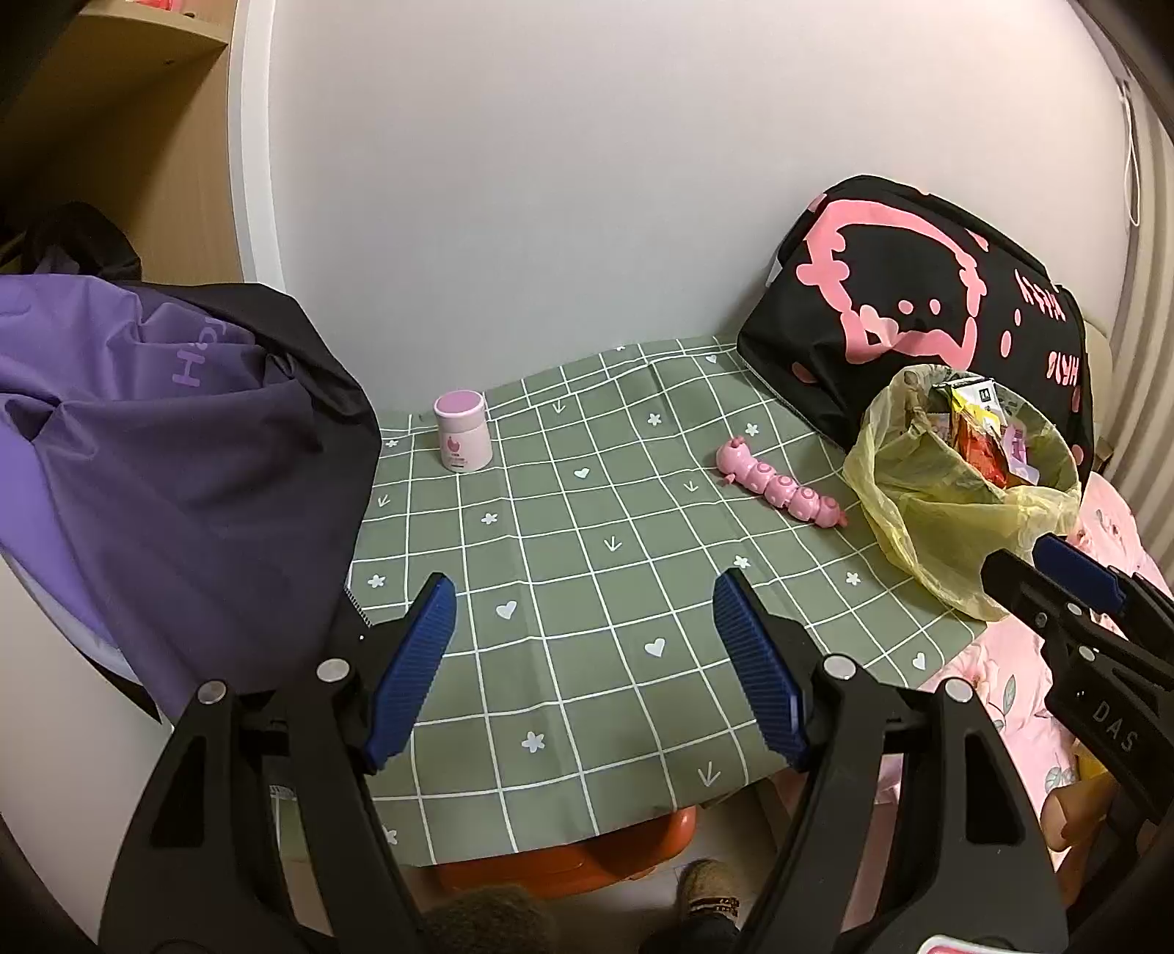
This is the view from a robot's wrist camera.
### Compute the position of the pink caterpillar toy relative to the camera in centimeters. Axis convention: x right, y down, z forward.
(18.3, 1.7, 39.4)

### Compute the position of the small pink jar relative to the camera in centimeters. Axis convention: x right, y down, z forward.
(-11.3, -3.7, 41.2)

